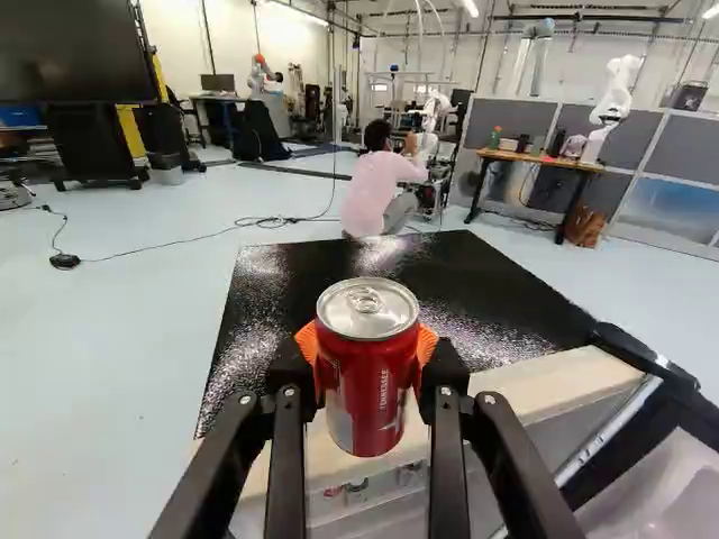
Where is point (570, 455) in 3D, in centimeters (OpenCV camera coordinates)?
(28.5, 24.8, 38.3)

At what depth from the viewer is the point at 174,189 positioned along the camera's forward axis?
3.40 m

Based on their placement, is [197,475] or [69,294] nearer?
[197,475]

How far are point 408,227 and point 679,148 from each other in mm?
2579

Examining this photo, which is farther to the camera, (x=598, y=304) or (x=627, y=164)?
(x=627, y=164)

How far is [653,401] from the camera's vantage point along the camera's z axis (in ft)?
0.93

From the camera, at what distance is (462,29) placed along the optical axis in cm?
613.5

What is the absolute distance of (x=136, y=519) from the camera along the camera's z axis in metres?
0.73

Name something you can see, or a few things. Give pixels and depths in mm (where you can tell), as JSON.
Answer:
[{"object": "person", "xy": [378, 190], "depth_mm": 2020}, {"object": "red soda can", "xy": [366, 387]}]

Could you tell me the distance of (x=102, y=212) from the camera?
2.62m

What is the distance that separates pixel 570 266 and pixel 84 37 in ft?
15.93

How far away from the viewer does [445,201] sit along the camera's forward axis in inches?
124.43

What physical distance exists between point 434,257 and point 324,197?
3.24 m

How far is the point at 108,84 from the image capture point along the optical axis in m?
2.55

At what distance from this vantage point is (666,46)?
5.11m

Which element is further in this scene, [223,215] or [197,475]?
[223,215]

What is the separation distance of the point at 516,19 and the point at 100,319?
28.541ft

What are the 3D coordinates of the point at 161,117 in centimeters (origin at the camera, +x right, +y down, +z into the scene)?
(-273.4, -215.1, 342.6)
